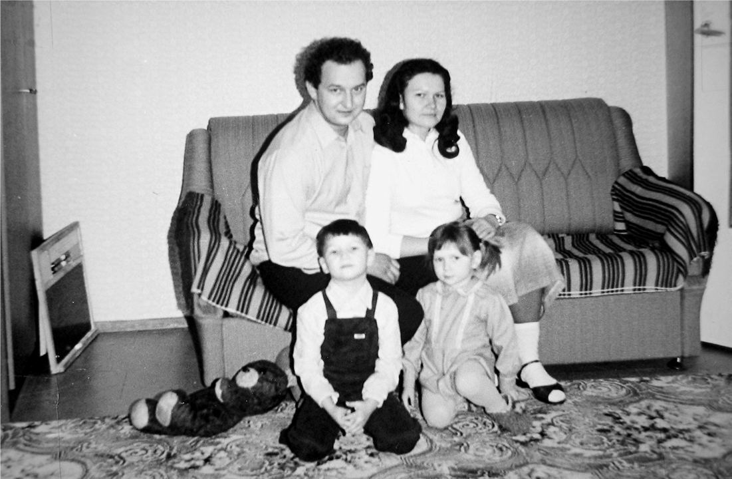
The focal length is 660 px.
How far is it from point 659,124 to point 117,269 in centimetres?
262

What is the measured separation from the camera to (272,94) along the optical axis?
9.65 ft

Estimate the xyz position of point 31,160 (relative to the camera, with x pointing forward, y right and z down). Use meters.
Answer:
(2.71, -1.37, -0.32)

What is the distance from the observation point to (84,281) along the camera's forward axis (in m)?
2.90

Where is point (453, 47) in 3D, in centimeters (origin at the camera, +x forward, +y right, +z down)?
(299, 39, -87)

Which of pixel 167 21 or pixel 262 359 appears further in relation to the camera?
pixel 167 21

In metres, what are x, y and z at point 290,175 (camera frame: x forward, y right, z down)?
(1.95, -0.22, -0.19)

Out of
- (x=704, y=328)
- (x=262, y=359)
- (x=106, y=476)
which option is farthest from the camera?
(x=704, y=328)

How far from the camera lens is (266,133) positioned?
2639 mm

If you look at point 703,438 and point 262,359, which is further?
point 262,359

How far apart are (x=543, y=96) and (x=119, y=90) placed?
74.9 inches

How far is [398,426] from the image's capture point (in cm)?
176

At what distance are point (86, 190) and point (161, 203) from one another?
0.32m

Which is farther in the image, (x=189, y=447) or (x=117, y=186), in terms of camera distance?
(x=117, y=186)

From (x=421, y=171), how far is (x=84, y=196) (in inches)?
61.9

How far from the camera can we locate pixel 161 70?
285 centimetres

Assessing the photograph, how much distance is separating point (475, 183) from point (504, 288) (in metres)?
0.46

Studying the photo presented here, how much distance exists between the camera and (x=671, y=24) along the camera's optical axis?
3.02 meters

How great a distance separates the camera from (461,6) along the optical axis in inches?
117

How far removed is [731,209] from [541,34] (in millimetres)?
1147

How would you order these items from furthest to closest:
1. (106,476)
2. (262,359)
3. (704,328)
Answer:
(704,328) → (262,359) → (106,476)

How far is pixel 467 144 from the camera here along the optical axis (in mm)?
2396

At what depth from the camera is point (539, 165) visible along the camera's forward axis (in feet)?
9.11
